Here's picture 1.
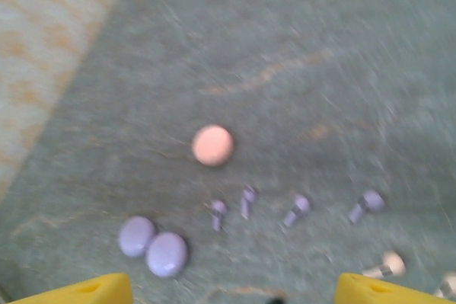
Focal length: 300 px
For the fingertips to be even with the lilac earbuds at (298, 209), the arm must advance 17.3cm.
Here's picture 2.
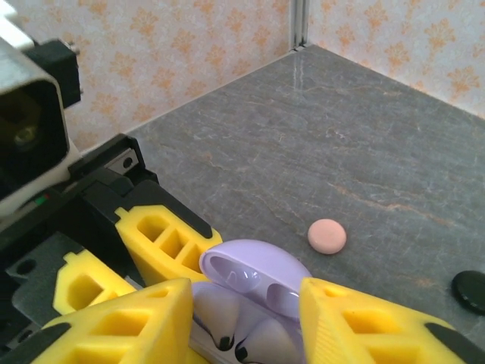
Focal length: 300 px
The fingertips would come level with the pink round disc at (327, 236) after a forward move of 24.8cm.
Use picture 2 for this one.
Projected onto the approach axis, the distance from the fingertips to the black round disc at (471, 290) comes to 17.2cm.
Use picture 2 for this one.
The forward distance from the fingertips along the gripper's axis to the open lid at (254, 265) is 0.6cm.
